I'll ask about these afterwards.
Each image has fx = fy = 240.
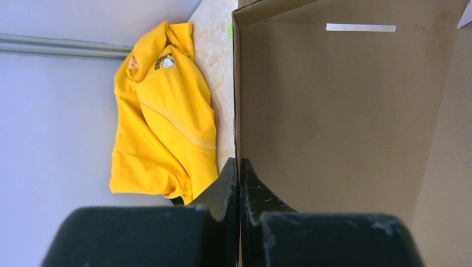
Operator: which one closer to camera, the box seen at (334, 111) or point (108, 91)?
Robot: the box seen at (334, 111)
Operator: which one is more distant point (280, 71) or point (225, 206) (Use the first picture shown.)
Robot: point (280, 71)
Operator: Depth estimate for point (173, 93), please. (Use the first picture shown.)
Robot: ~49.7 centimetres
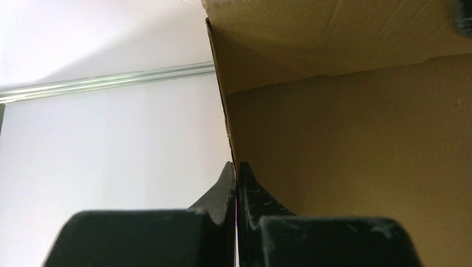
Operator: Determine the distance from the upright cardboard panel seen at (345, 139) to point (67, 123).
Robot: ~86.1 centimetres
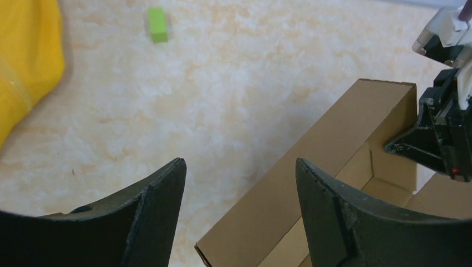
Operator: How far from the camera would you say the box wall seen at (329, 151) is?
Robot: ~22.1 centimetres
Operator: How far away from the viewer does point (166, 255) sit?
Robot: ~11.2 centimetres
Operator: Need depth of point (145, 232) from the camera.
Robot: ~8.7 centimetres
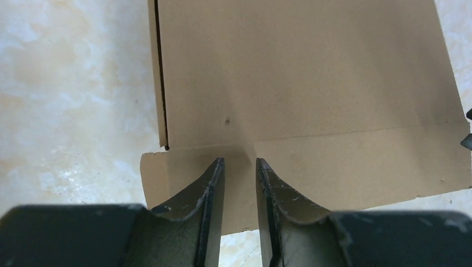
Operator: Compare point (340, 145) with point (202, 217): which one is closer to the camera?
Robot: point (202, 217)
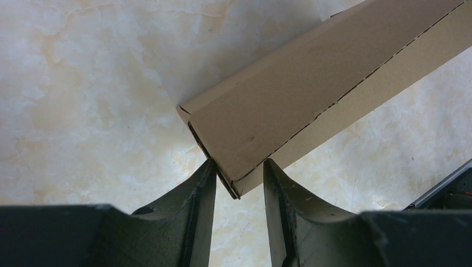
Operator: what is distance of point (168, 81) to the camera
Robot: ~30.9 centimetres
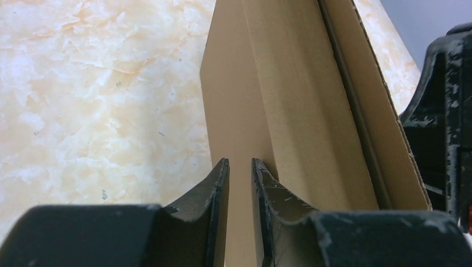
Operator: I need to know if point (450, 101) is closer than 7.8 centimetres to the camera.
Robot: no
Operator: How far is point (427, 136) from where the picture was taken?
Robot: ~12.8 centimetres
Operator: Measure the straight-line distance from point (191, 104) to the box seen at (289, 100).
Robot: ~20.0 centimetres
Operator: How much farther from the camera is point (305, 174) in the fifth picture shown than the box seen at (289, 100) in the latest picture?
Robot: 24.7 centimetres
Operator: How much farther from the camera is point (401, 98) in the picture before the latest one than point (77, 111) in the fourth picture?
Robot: 21.6 centimetres
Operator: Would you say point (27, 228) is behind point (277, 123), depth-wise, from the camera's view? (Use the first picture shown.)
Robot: yes
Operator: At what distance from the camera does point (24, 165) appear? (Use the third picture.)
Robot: ~31.6 centimetres
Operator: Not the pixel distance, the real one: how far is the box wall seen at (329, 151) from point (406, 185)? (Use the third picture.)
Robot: ~19.9 centimetres
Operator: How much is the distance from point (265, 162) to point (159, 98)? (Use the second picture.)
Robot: ~68.7 centimetres
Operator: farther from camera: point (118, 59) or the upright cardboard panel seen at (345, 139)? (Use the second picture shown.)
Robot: point (118, 59)
